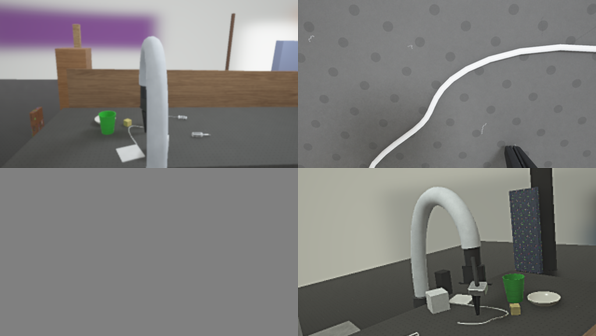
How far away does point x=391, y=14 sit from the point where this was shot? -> 11.3 cm or so.
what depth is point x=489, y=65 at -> Point x=489, y=65 sits about 12.3 cm away.
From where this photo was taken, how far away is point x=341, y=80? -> Close to 12.4 cm.
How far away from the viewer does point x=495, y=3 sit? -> Maybe 11.2 cm.
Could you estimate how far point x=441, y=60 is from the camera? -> Roughly 12.1 cm from the viewpoint.
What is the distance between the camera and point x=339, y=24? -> Roughly 11.4 cm.
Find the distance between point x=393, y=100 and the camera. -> Close to 12.9 cm.
